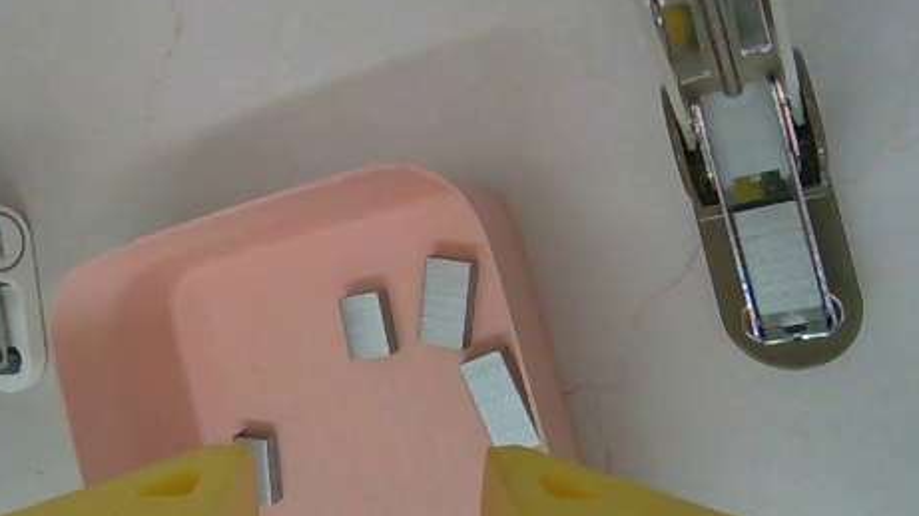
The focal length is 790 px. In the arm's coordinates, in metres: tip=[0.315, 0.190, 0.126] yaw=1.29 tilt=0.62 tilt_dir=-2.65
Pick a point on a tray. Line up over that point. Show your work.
Tray: pixel (306, 234)
Spot straight below the gripper: (570, 323)
Error right in the picture ≈ -0.074 m
Error up in the picture ≈ 0.020 m
Picture right, in the arm's axes = (cos(yaw), sin(yaw)) = (cos(1.29), sin(1.29)) = (0.277, 0.961)
Picture up, in the arm's axes = (-sin(yaw), cos(yaw)) = (-0.961, 0.277)
Move = error right × picture right + error up × picture up = -0.074 × (0.277, 0.961) + 0.020 × (-0.961, 0.277) = (-0.040, -0.066) m
Target = tip + move = (0.315, 0.190) + (-0.040, -0.066) = (0.275, 0.124) m
Length of the move = √((-0.040)² + (-0.066)²) = 0.077 m
Lined up to begin with (within 0.02 m)? 0.077 ≥ 0.02, so no
